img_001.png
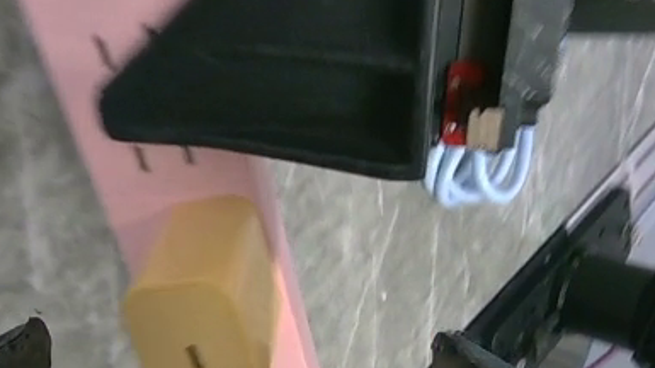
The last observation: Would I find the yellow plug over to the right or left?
left
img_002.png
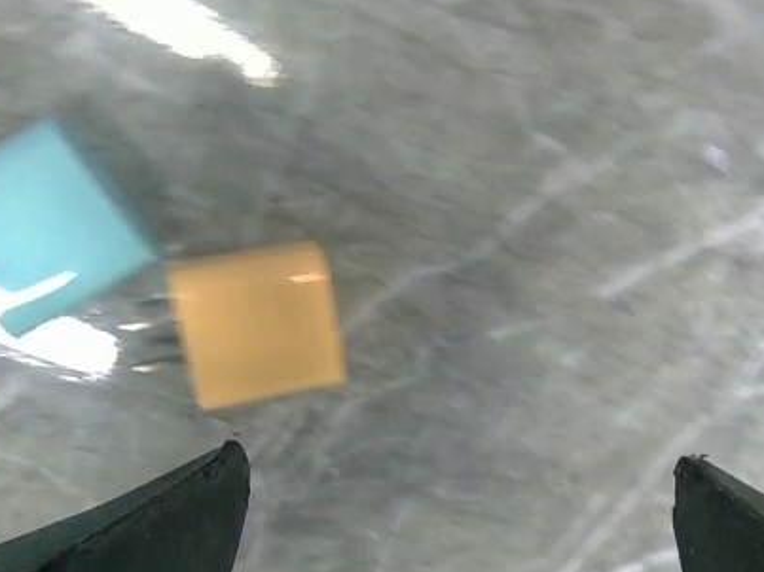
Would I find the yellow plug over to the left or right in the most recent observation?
left
